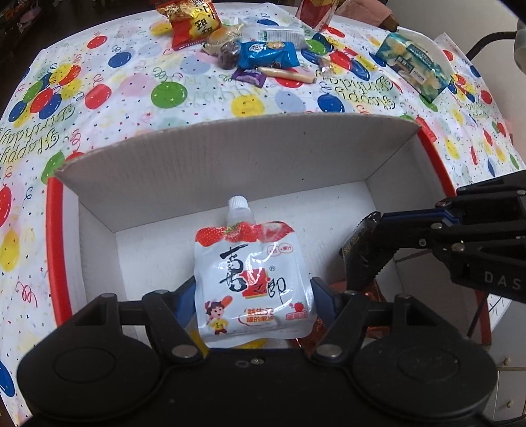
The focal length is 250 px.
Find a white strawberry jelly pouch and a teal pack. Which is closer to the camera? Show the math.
White strawberry jelly pouch: at (250, 273), depth ≈ 14.2 cm
Teal pack: at (414, 66), depth ≈ 34.0 cm
Depths: 14.2 < 34.0
Closer to the camera: white strawberry jelly pouch
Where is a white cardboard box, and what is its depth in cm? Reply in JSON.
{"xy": [230, 164], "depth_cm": 16.4}
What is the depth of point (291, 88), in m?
0.29
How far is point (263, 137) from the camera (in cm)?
14.7
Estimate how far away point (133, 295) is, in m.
0.19
